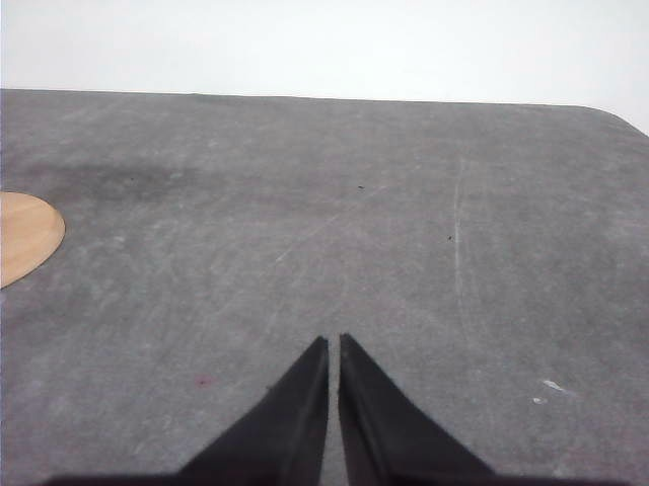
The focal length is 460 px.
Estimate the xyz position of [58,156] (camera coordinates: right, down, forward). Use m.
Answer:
(-0.292, -0.091, 0.489)

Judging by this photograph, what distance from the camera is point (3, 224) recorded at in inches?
13.92

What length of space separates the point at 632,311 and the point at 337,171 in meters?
0.286

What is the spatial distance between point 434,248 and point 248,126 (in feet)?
1.062

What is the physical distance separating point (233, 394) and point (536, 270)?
0.236 meters

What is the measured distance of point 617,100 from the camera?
26.98 inches

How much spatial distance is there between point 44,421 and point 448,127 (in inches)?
20.88

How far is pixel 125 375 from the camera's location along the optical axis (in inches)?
10.00

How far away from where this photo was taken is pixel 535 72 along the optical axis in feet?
2.188

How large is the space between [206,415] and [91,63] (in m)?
0.631

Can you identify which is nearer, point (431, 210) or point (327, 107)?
point (431, 210)

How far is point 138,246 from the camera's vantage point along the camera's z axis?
1.171 ft

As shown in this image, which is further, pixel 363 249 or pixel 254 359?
pixel 363 249

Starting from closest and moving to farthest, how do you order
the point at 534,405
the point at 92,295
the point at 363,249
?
the point at 534,405, the point at 92,295, the point at 363,249

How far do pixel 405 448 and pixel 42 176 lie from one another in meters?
0.488

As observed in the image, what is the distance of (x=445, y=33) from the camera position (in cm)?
64.3

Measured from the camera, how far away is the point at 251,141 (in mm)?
540

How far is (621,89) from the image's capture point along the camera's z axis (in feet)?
2.218

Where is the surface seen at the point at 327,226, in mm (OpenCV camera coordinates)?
(-5, -13, 390)

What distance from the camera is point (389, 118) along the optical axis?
620 mm

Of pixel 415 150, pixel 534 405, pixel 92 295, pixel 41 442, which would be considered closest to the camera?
pixel 41 442

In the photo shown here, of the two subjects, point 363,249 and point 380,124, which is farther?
point 380,124

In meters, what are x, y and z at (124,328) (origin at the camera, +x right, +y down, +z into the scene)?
(-0.129, 0.054, 0.284)
